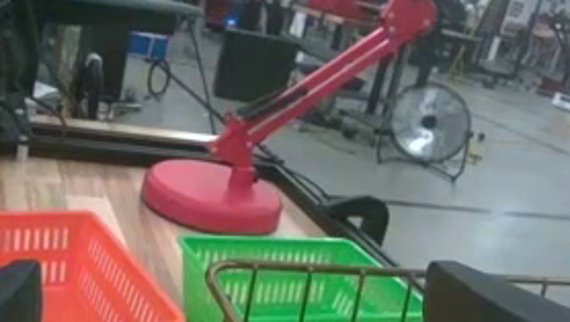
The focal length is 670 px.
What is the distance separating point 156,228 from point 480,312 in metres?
0.545

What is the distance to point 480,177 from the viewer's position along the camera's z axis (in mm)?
4337

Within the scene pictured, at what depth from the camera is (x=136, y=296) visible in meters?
0.403

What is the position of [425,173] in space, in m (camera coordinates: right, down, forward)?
(0.818, 0.076, 4.205)

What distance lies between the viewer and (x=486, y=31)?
5.035m

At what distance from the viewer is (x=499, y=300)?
3.71 inches

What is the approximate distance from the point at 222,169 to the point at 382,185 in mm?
3064

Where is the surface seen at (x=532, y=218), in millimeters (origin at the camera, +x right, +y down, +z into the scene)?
(1298, 311, 3835)

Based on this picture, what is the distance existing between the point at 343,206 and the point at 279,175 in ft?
0.401

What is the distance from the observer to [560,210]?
13.329 ft

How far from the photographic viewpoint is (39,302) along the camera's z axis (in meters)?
0.101

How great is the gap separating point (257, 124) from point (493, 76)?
4714 mm

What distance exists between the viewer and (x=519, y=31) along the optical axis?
502.2cm

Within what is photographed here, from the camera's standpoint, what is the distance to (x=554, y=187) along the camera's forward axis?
448.6 cm

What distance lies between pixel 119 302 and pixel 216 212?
0.757ft

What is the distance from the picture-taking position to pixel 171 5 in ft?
4.523

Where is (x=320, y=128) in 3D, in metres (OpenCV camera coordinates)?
(0.225, -0.226, 4.754)

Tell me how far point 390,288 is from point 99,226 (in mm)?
218
